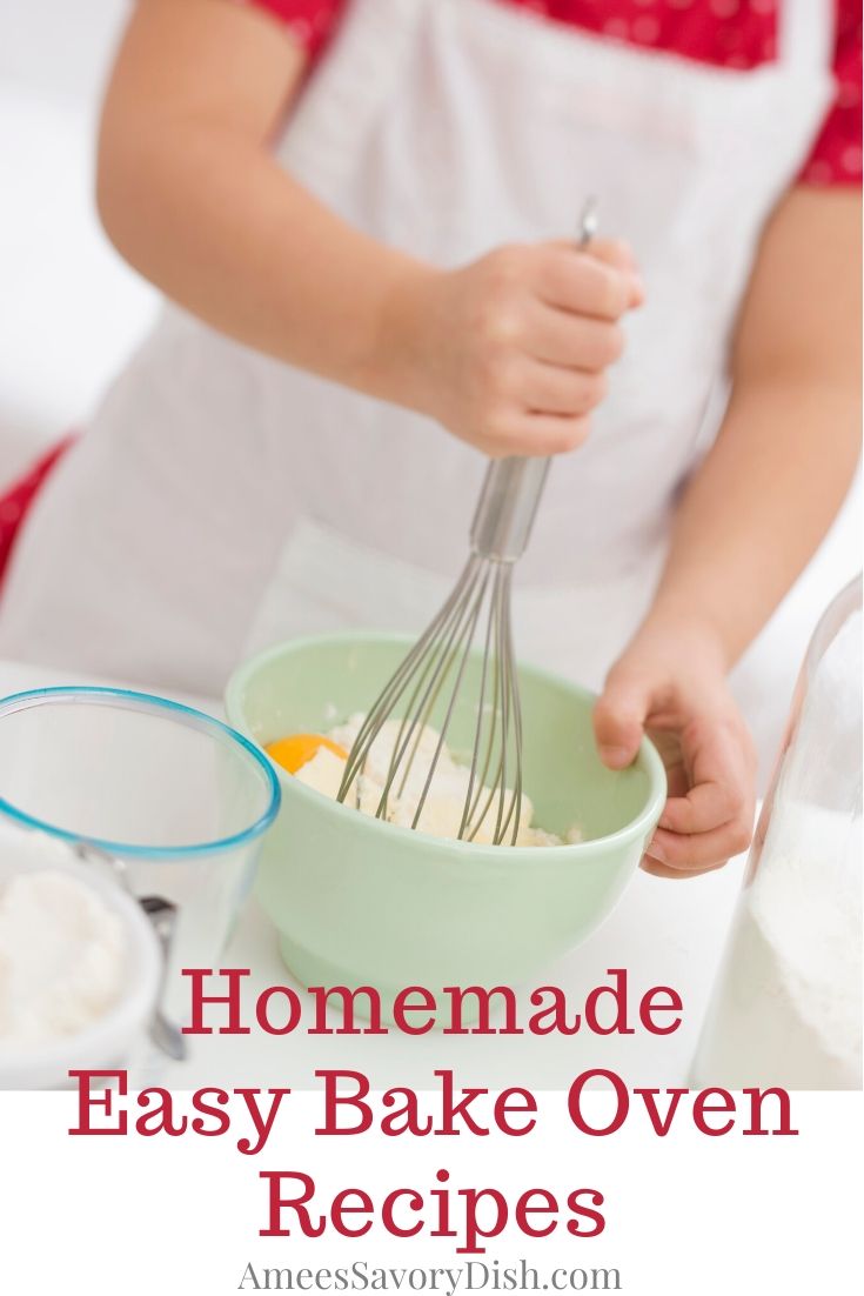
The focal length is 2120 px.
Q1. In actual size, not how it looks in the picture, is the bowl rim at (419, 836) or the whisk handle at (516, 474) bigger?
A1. the bowl rim

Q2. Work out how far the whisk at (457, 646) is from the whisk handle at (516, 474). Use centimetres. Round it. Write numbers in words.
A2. eight centimetres

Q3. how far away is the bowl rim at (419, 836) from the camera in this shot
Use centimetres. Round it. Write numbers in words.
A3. sixty-seven centimetres

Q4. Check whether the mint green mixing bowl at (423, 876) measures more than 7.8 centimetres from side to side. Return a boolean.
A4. true

